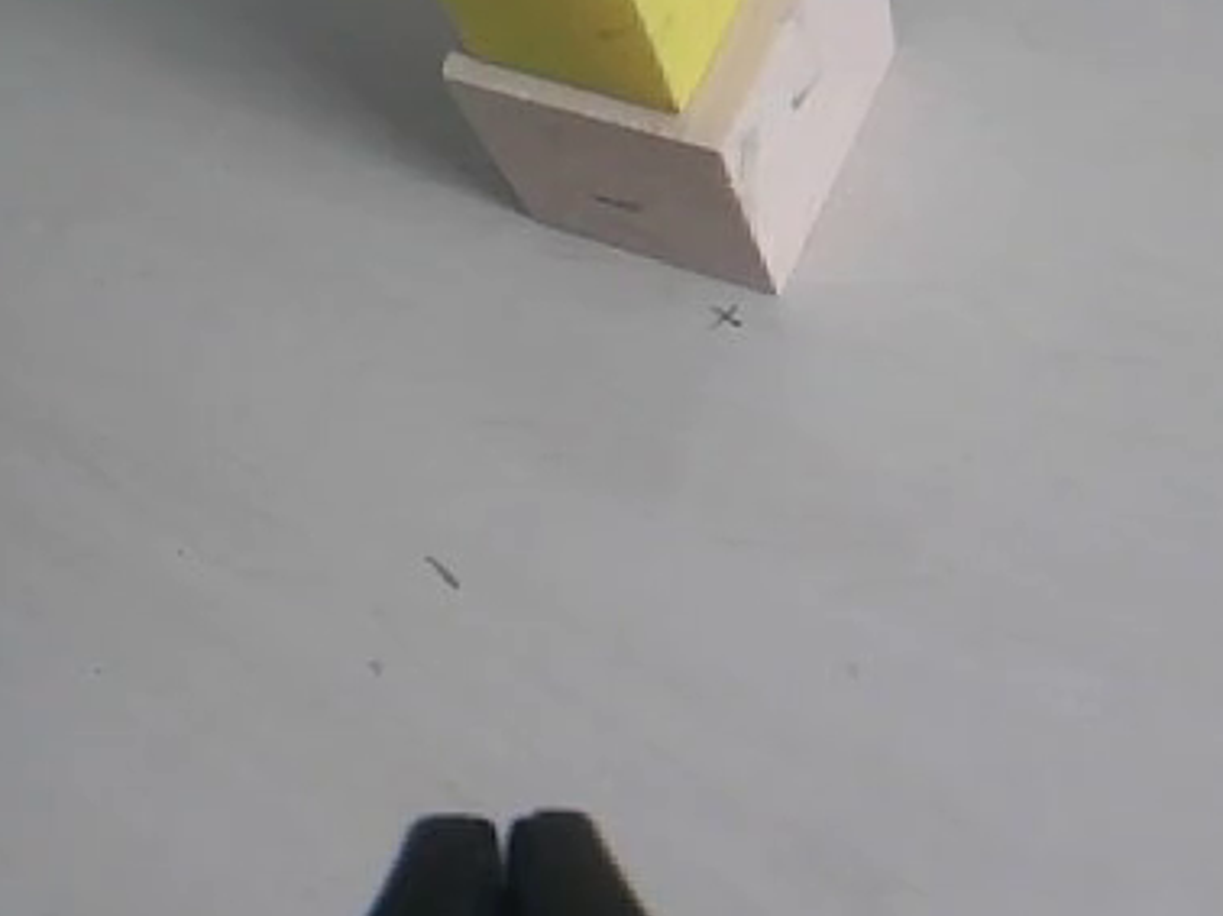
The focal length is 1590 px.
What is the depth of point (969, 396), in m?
0.412
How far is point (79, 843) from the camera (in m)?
0.464
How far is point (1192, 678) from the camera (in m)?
0.372
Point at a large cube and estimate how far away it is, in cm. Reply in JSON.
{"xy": [736, 118], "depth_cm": 37.1}
